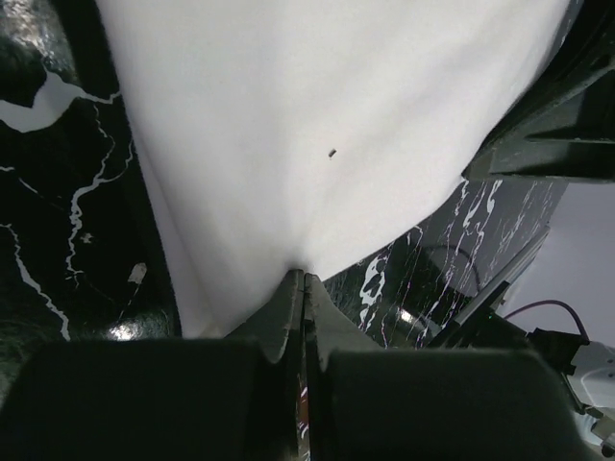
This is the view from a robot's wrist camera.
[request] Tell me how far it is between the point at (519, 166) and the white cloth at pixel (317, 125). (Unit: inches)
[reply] Around 6.1 inches, point to point.
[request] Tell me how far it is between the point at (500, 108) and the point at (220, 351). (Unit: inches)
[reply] Around 8.7 inches, point to point.
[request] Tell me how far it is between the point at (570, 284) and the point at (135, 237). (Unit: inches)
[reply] Around 33.9 inches, point to point.
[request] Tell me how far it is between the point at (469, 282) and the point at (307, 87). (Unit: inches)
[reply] Around 14.8 inches, point to point.
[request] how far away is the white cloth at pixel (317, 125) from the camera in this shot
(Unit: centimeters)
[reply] Somewhere near 11.9 centimeters.
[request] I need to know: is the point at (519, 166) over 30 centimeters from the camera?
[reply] no
